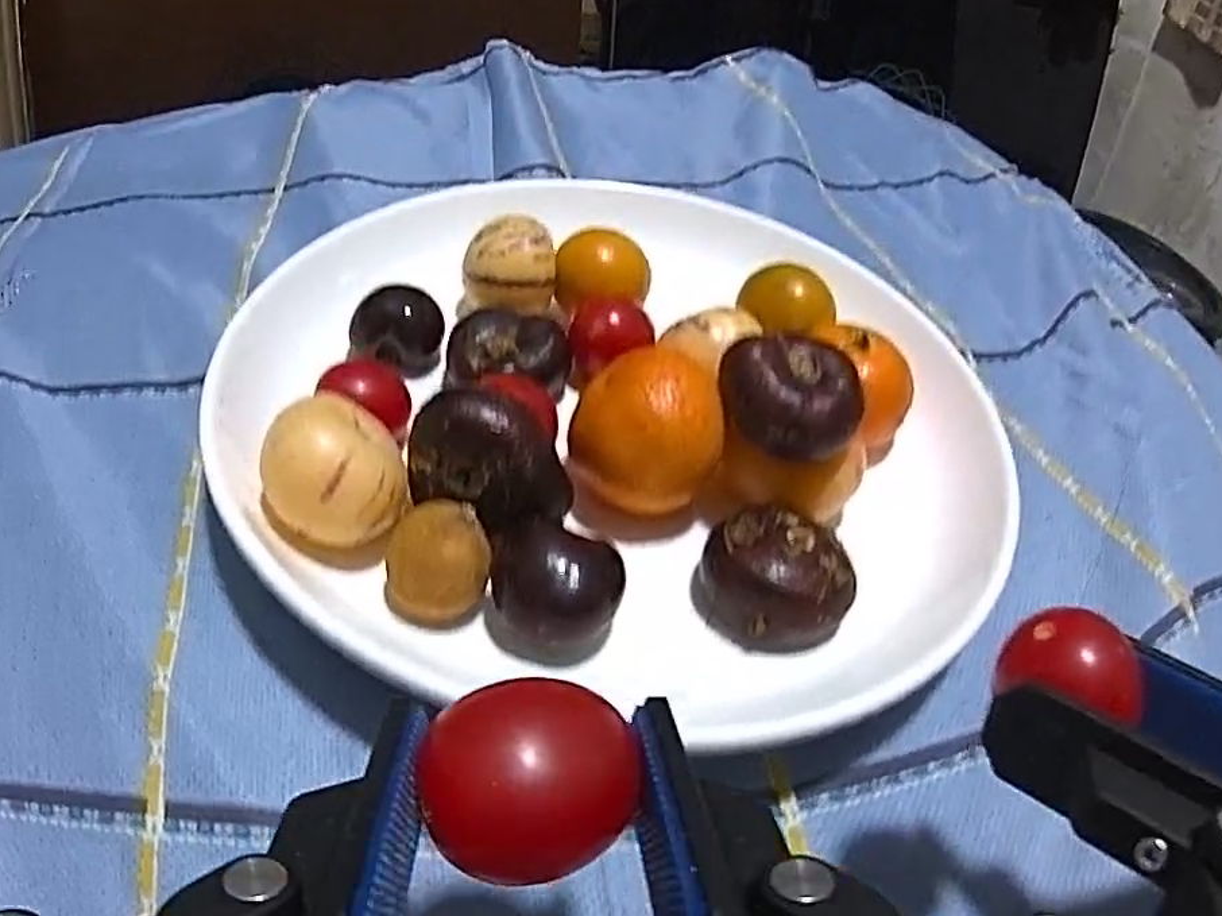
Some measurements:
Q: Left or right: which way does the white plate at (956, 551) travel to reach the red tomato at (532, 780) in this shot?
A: left
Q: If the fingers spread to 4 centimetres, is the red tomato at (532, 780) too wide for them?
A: no
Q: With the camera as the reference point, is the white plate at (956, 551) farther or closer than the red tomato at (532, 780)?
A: farther
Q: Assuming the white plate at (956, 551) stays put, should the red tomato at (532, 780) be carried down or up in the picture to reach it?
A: up
